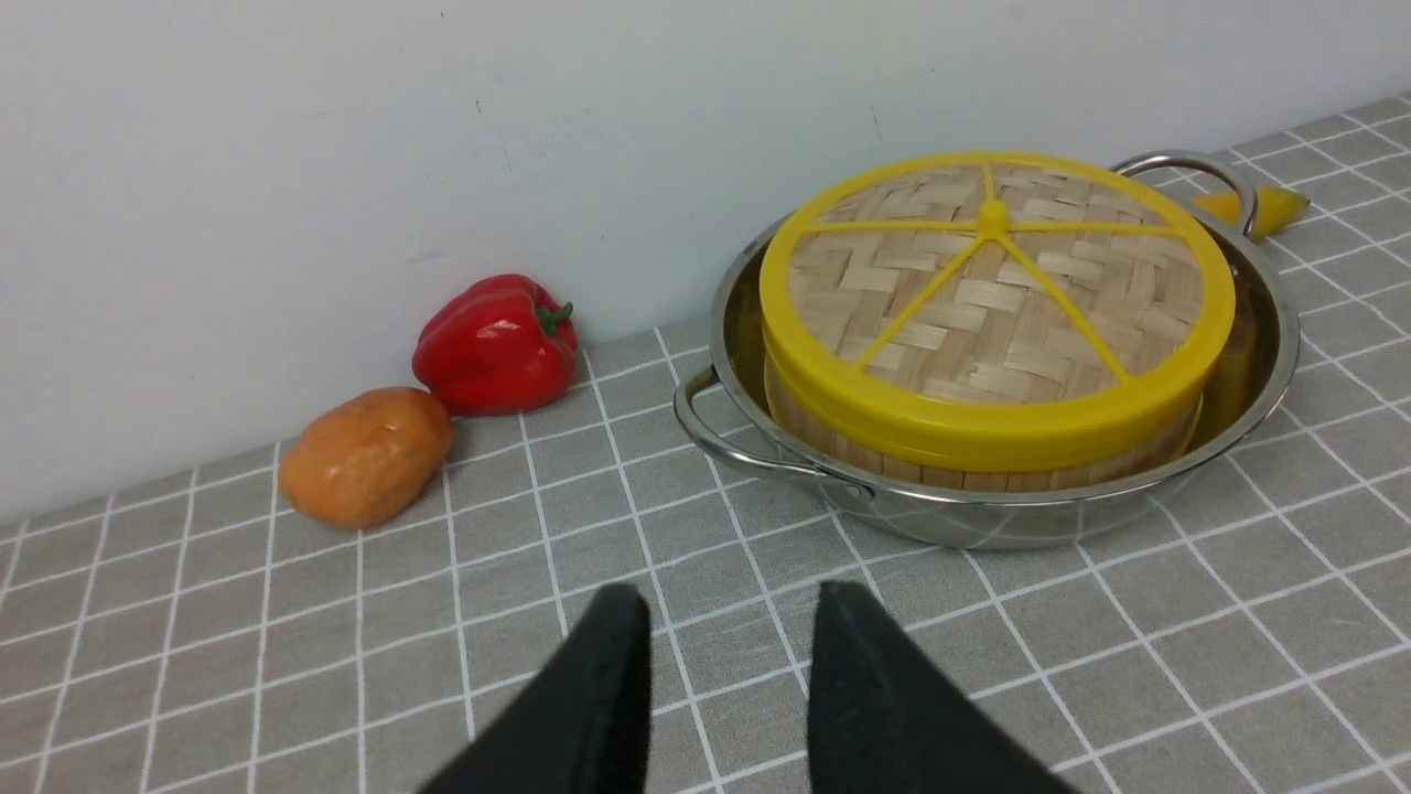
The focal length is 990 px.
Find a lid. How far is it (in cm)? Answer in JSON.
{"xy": [997, 290], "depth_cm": 44.5}
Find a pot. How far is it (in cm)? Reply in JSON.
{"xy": [943, 516], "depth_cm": 42.3}
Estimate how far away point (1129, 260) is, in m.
0.456
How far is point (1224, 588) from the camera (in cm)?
42.9
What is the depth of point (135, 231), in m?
0.502
